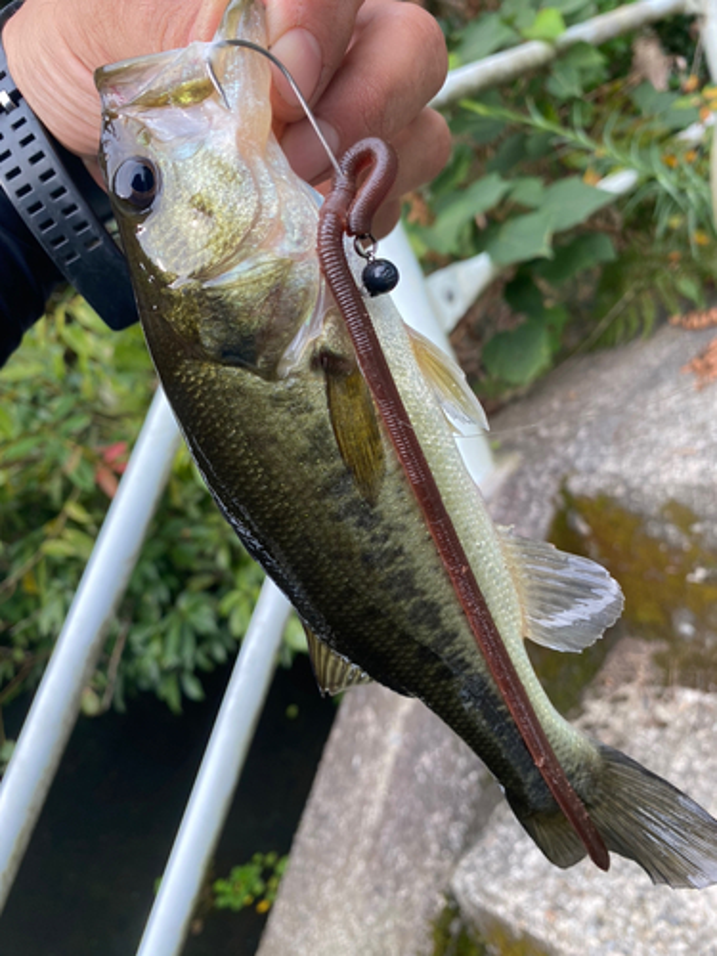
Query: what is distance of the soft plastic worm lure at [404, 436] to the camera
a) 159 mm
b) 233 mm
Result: b) 233 mm
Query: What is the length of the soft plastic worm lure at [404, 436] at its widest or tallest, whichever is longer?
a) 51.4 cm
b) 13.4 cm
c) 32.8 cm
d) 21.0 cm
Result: d) 21.0 cm
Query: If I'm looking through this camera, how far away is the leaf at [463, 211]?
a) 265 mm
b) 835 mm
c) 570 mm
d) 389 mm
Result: c) 570 mm
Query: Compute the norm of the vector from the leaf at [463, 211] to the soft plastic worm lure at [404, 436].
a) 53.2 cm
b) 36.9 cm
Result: b) 36.9 cm
